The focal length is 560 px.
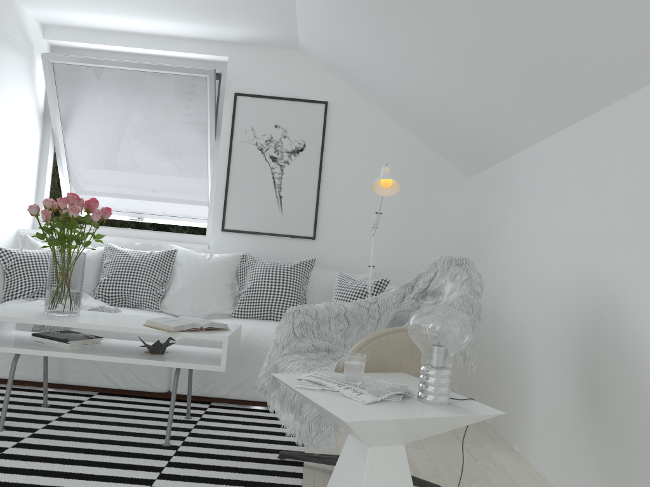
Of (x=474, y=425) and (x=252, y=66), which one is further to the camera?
(x=252, y=66)

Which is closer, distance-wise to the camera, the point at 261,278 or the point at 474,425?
the point at 474,425

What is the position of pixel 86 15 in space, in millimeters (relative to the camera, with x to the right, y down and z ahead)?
(-1714, -1641, 4047)

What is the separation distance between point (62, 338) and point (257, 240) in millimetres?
1889

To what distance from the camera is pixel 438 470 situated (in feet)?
8.27

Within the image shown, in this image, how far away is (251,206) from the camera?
431 centimetres

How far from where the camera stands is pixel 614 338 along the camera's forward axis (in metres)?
2.08

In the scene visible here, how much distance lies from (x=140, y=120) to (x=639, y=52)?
11.8 ft

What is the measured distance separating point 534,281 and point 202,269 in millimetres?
2114

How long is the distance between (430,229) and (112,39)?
2855mm

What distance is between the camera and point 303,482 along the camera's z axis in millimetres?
2256

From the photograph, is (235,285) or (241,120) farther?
(241,120)

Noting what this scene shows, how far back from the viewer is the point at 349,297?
3.46 meters

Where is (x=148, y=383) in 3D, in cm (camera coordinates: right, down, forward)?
(-100, 80, 321)

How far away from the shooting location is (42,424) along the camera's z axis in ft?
8.69

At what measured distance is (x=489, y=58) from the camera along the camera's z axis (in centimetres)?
257

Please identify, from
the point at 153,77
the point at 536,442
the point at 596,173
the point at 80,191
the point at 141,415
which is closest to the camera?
the point at 596,173

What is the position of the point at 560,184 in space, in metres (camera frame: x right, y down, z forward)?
(1.12, -0.28, 2.68)

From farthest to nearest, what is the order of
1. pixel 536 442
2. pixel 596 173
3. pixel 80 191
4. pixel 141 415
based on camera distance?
pixel 80 191 → pixel 141 415 → pixel 536 442 → pixel 596 173

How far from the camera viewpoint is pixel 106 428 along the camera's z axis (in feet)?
8.77

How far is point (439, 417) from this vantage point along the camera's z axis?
58.0 inches

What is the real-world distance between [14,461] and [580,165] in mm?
2644

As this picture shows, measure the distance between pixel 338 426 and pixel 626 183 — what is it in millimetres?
1874
